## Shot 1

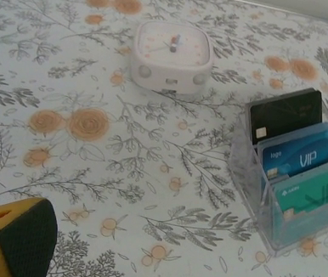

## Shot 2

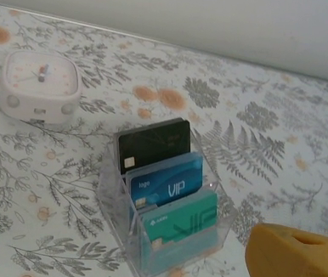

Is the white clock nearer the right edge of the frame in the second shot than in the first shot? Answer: no
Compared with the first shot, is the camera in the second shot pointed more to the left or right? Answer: right
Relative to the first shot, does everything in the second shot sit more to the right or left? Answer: left
